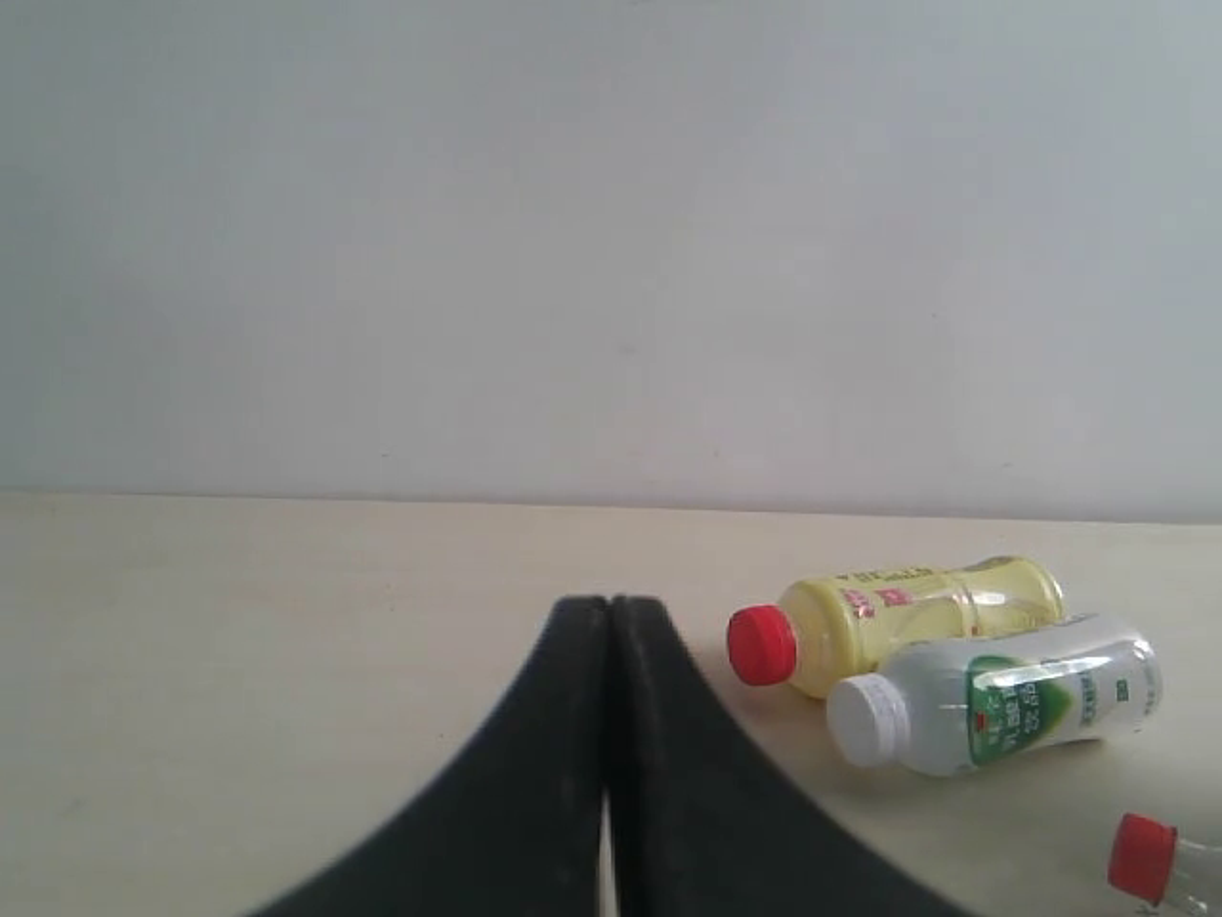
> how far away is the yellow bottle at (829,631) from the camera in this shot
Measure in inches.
19.2 in
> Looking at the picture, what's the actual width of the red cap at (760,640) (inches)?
1.5 in
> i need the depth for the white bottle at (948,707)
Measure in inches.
17.1 in
